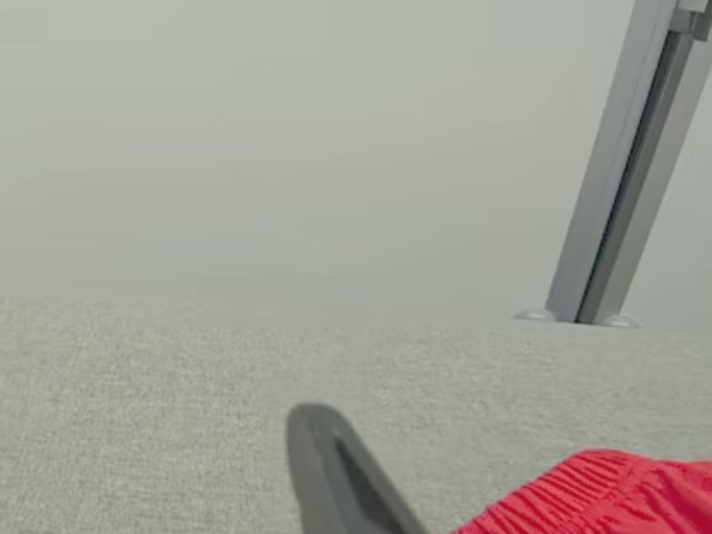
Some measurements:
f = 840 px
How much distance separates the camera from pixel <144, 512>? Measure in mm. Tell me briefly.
269 millimeters or so.

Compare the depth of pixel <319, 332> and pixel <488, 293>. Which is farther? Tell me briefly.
Pixel <488, 293>, by depth.

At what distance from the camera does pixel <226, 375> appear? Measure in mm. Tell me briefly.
367 millimeters, roughly.

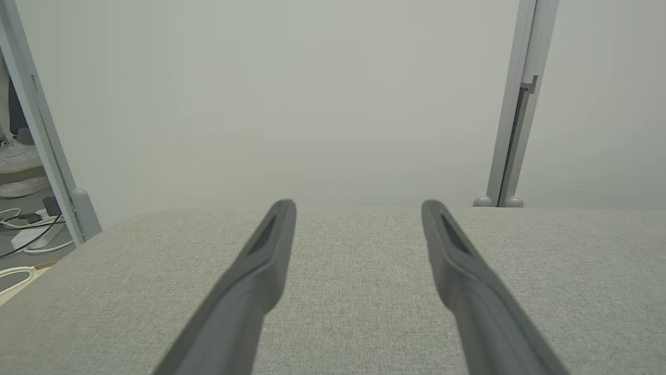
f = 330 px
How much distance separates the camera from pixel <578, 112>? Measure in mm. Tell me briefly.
627 millimeters or so.

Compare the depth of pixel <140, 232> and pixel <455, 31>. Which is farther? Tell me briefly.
Pixel <455, 31>, by depth.

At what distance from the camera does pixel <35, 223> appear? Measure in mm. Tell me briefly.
1286 millimeters, roughly.

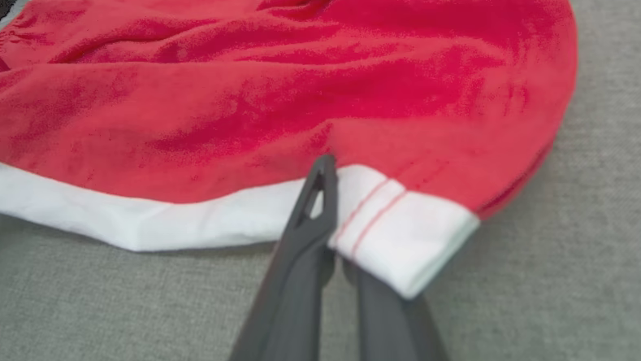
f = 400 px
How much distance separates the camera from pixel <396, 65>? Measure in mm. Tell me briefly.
141 millimeters or so.

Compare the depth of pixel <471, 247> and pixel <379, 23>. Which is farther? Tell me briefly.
Pixel <379, 23>, by depth.

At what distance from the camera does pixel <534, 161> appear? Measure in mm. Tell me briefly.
102 millimeters, roughly.

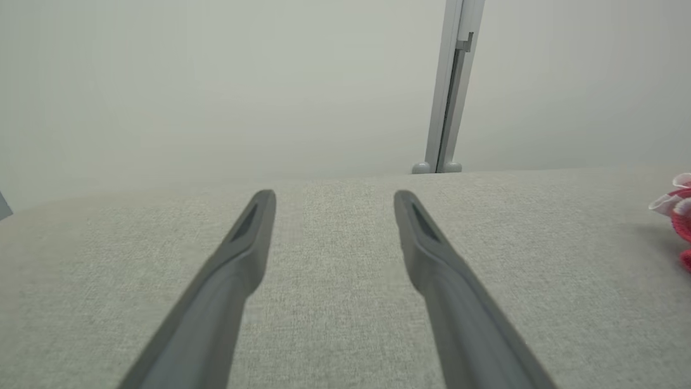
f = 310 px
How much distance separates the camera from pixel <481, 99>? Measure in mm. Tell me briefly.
636 millimeters or so.

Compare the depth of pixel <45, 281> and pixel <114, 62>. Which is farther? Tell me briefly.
Pixel <114, 62>, by depth.

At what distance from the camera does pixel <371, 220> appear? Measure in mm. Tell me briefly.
298 millimeters, roughly.

